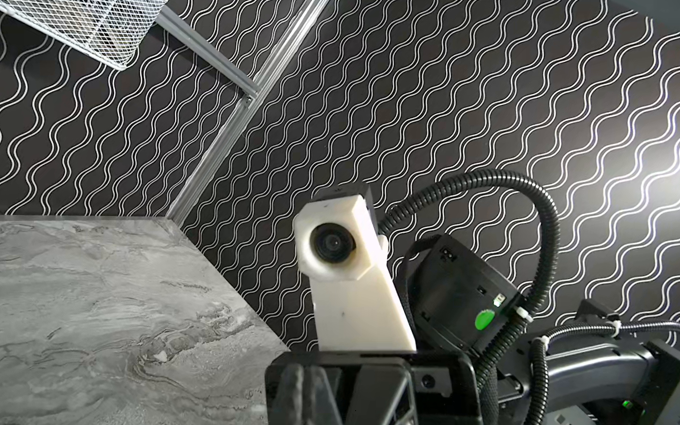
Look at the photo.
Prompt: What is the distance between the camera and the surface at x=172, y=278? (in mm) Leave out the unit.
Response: 638

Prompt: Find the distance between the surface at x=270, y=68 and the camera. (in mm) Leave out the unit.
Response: 776

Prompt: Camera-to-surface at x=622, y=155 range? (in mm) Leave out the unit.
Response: 634

